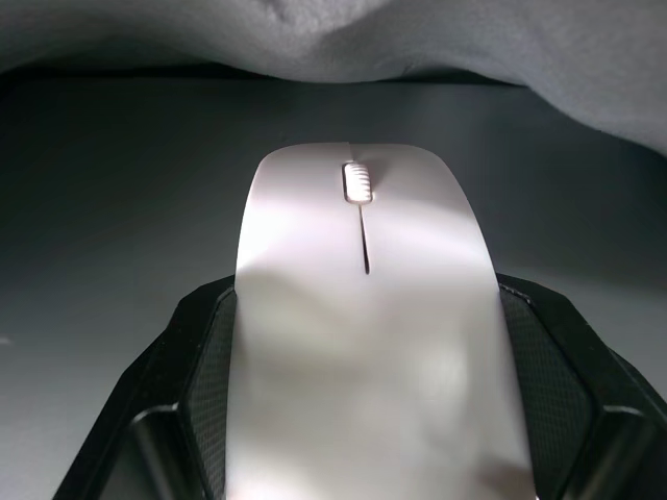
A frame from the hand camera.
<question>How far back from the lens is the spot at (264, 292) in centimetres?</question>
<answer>7.9 centimetres.</answer>
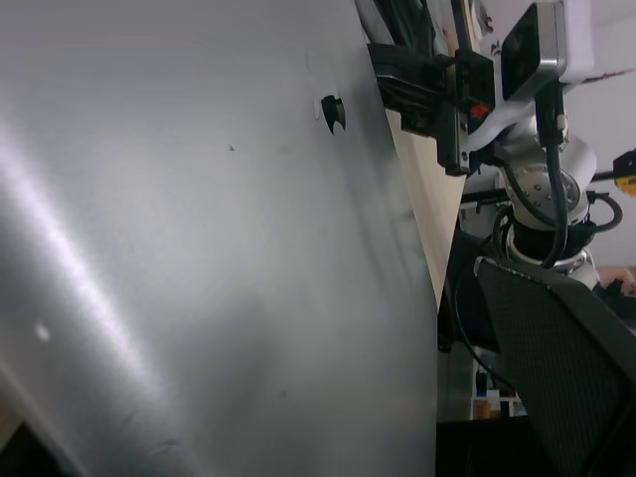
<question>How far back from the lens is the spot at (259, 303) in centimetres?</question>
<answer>12.0 centimetres.</answer>
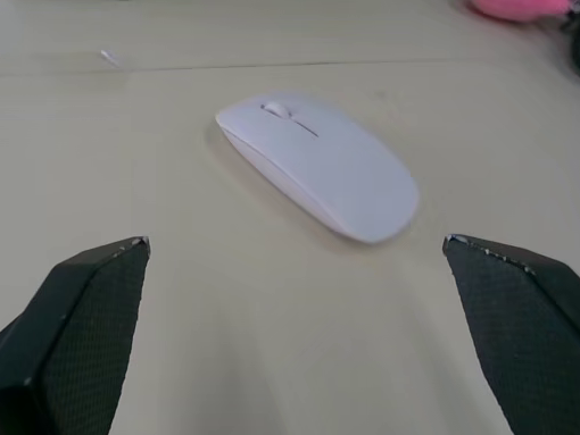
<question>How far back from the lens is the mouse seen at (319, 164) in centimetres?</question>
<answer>22.6 centimetres.</answer>
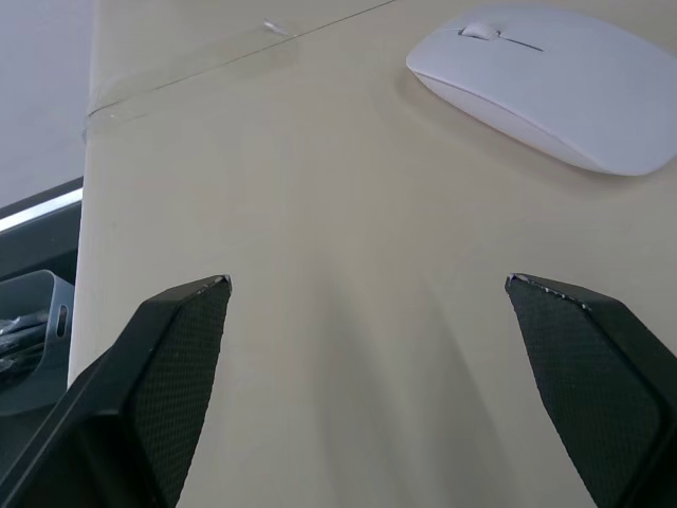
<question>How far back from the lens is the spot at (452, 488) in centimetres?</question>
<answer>11.8 centimetres.</answer>
